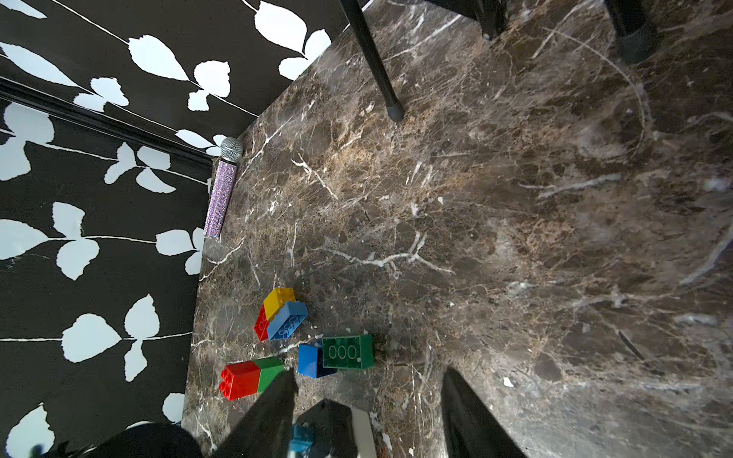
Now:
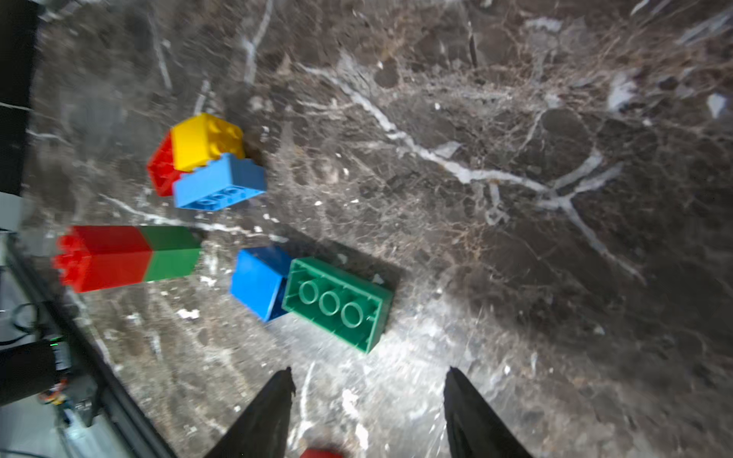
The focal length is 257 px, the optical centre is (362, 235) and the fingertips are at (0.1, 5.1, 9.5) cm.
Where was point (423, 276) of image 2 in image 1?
[382, 318]
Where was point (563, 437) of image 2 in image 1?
[465, 371]
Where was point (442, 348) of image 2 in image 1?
[402, 353]
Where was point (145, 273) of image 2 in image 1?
[258, 383]
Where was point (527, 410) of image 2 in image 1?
[446, 365]
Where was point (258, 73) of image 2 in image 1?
[295, 260]
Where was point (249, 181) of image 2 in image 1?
[300, 310]
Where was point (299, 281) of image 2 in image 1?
[327, 348]
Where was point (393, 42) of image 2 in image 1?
[341, 225]
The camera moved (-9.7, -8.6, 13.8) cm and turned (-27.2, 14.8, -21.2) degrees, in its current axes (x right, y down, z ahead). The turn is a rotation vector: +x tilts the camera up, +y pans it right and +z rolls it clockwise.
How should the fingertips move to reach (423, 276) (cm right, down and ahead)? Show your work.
In image 1: (382, 318)
Lens distortion: small
Corrected for the turn = (382, 318) rotated by (27.2, -14.8, 21.2) degrees = (307, 184)
Disparity in x = 307 - 423 = -116 px
Pixels from centre = 307 - 362 = -55 px
Depth = (focal length × move right - pixels from centre × move ahead) / disparity = (257 × (-9.7) - (-55) × 13.8) / (-116) = (-2492.9 - (-759)) / (-116) = -1733.9 / (-116) = 14.9 cm
Right of the camera ≈ 3.5 cm
Down from the camera ≈ 2.2 cm
From the fingertips = (right, down, depth) - fingertips = (3.5, 2.2, 14.9) - (0.1, 5.1, 9.5) = (3.4, -2.9, 5.4) cm
Between the fingers? no
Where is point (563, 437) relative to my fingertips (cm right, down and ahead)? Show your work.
In image 1: (465, 371)
Lens distortion: small
Corrected for the turn = (465, 371) rotated by (27.2, -14.8, 21.2) degrees = (360, 249)
Disparity in x = 360 - 563 = -203 px
Pixels from centre = 360 - 362 = -2 px
Depth = (focal length × move right - pixels from centre × move ahead) / disparity = (257 × (-9.7) - (-2) × 13.8) / (-203) = (-2492.9 - (-27.6)) / (-203) = -2465.3 / (-203) = 12.1 cm
Right of the camera ≈ 9.5 cm
Down from the camera ≈ 8.9 cm
From the fingertips = (right, down, depth) - fingertips = (9.5, 8.9, 12.1) - (0.1, 5.1, 9.5) = (9.4, 3.8, 2.6) cm
Between the fingers? no
